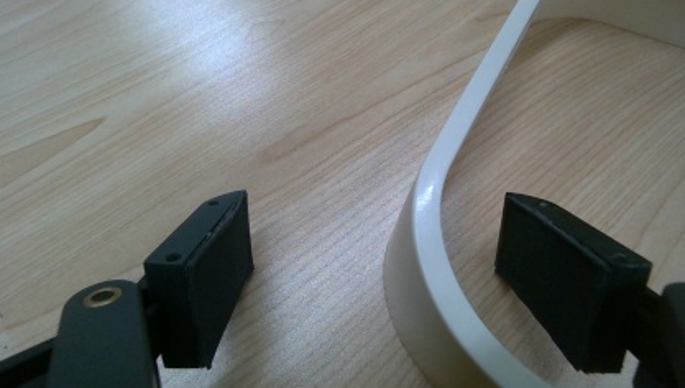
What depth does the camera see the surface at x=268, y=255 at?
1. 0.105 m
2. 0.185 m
1. 0.105 m
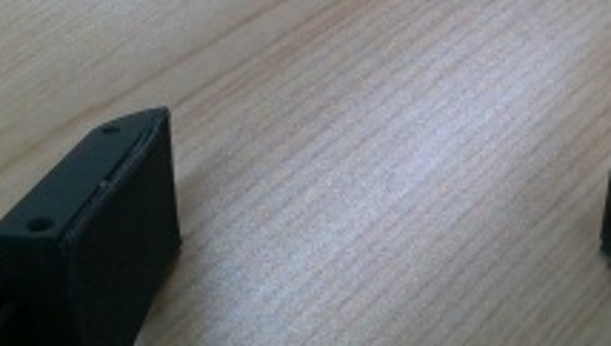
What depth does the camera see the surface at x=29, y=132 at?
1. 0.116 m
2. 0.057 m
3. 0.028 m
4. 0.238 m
1. 0.116 m
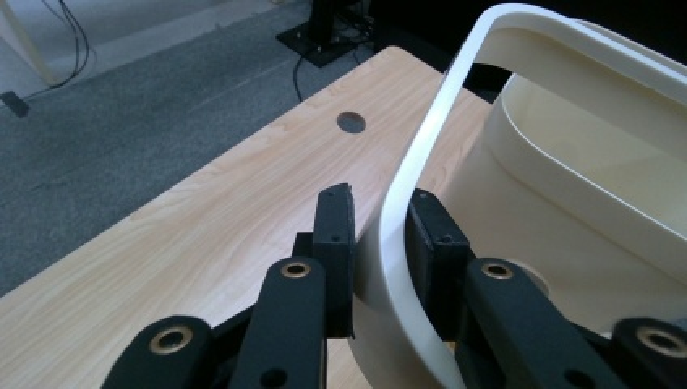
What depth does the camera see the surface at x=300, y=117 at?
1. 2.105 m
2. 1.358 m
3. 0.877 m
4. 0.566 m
4. 0.566 m
